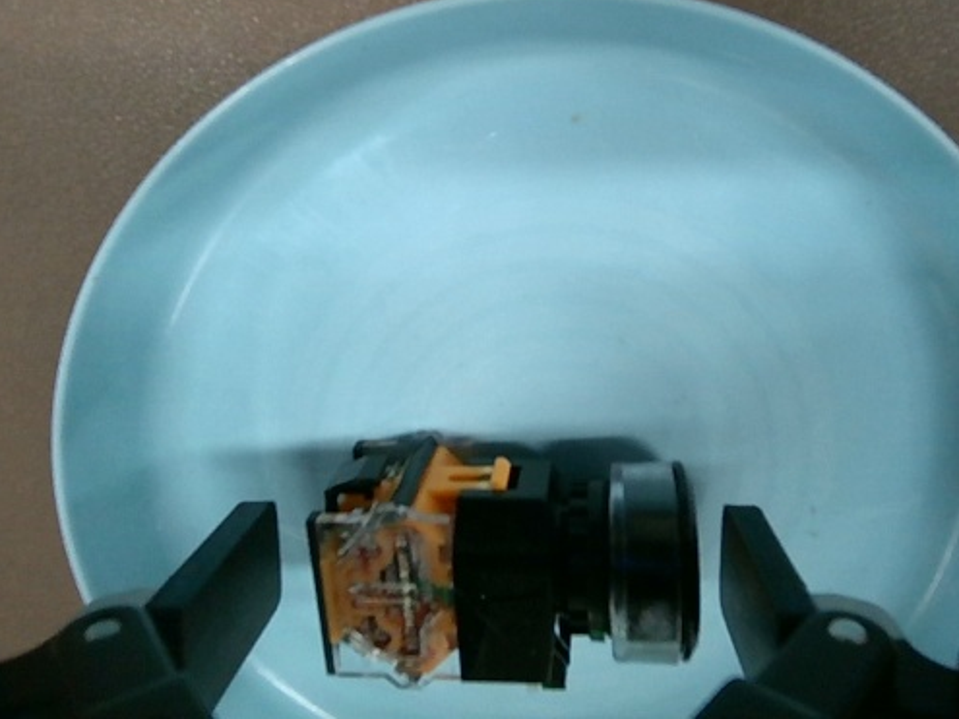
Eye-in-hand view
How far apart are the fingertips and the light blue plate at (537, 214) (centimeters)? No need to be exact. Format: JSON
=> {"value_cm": 8}
